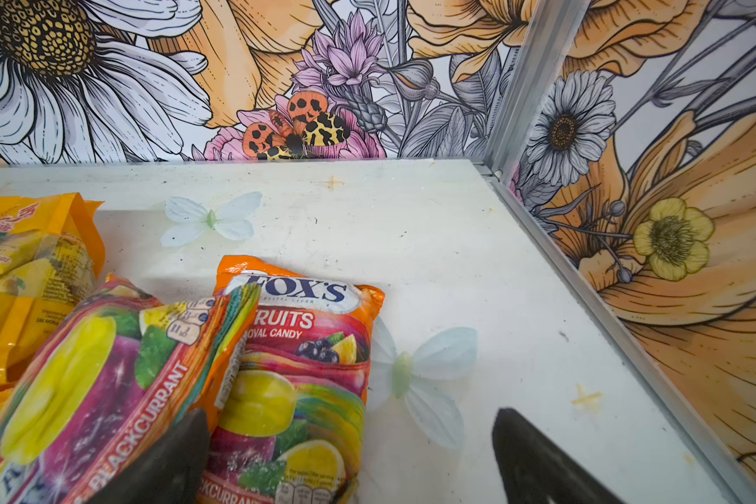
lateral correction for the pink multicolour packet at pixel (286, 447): Left
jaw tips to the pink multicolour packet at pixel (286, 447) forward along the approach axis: 0.024 meters
